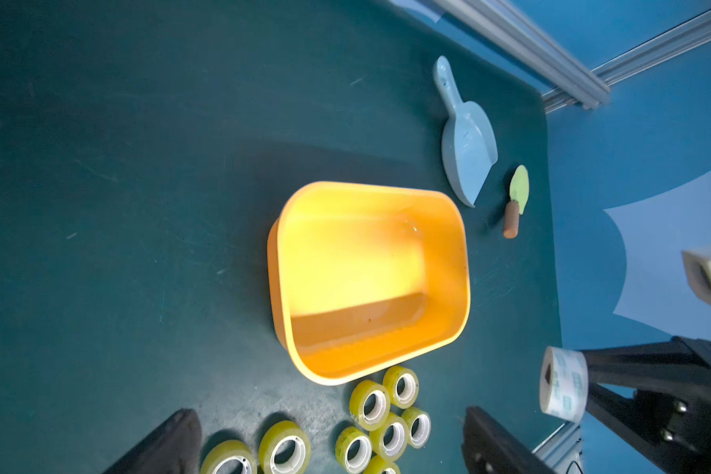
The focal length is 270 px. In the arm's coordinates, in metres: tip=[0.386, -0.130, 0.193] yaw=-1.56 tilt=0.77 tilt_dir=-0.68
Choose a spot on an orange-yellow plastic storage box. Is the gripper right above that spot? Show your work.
Orange-yellow plastic storage box: at (366, 248)
Spot straight below the gripper: (231, 329)
Gap right in the picture ~ 0.155 m
Gap up in the picture ~ 0.077 m
Picture right, in the arm's axes = (cos(yaw), sin(yaw)) = (cos(-1.56), sin(-1.56)) = (0.011, -1.000)
Picture up, in the arm's axes = (-sin(yaw), cos(yaw)) = (1.000, 0.011)
Move = gap right * picture right + gap up * picture up = 0.155 * (0.011, -1.000) + 0.077 * (1.000, 0.011) = (0.079, -0.154) m
New position = tip + move = (0.386, -0.130) + (0.079, -0.154) = (0.465, -0.284) m
Length of the move = sqrt(0.079**2 + (-0.154)**2) = 0.173 m
Lined up (within 0.02 m)? 0.173 >= 0.02, so no
